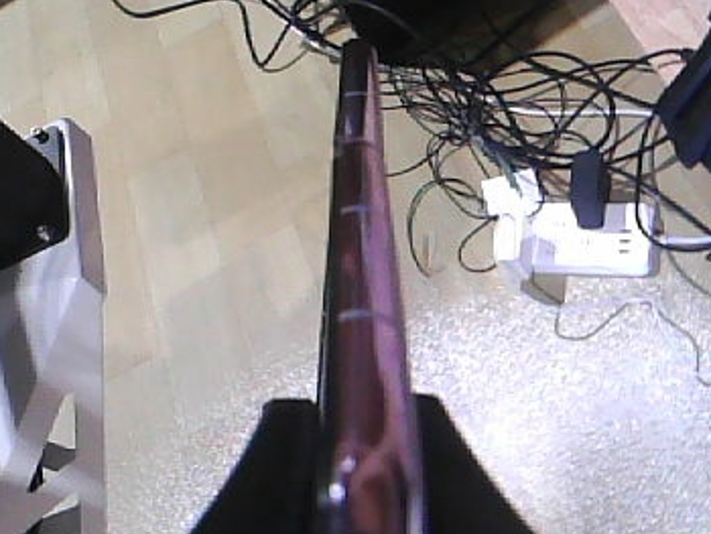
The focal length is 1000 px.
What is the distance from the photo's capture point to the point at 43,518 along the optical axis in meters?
0.544

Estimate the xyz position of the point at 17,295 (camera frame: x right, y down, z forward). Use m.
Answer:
(-0.198, 0.017, 0.588)

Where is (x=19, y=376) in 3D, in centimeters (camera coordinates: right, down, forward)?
(-18.5, 6.0, 55.6)

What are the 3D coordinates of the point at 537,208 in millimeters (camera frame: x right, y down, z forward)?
(238, -77, 1309)

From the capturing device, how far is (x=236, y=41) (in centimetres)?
199.2

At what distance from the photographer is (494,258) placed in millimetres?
1263

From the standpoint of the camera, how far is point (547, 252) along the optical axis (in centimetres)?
123.9

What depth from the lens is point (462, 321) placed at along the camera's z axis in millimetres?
1246

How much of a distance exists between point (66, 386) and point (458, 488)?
19.82 inches

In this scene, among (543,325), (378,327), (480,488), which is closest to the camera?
(480,488)

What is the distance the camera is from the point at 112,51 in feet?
7.104

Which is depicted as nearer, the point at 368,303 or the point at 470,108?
the point at 368,303

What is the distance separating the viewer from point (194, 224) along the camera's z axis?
175.1 cm

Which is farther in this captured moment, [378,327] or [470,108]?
[470,108]

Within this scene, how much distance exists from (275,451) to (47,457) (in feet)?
1.597

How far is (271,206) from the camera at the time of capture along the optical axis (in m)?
1.709

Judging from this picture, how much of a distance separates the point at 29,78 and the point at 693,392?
1.643m

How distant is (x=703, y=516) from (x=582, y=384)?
18.9 cm

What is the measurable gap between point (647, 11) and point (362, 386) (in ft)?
4.115

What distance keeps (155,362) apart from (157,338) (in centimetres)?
4.5

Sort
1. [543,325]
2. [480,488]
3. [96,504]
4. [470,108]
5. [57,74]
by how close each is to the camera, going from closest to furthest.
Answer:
[480,488] → [96,504] → [543,325] → [470,108] → [57,74]

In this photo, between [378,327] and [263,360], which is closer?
[378,327]

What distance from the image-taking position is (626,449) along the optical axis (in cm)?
112.0
